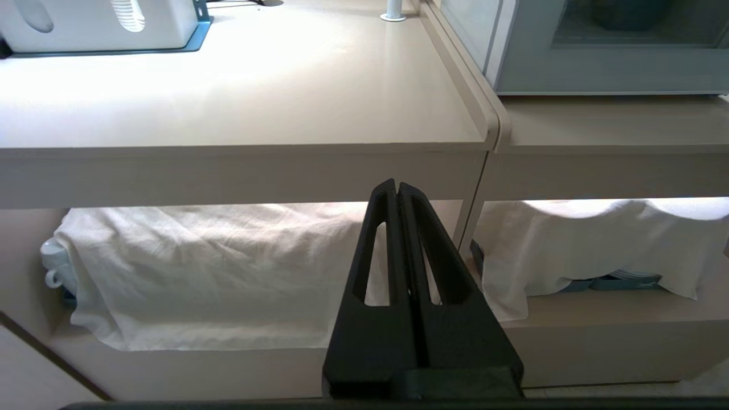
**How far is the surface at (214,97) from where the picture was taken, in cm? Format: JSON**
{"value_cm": 52.2}

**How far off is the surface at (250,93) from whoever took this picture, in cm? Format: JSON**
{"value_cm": 53.3}

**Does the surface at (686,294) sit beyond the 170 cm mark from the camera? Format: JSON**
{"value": false}

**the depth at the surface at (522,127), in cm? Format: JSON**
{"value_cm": 48.4}

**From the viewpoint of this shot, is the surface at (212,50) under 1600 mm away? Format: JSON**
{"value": true}

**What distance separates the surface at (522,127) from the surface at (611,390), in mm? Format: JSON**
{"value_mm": 1028}

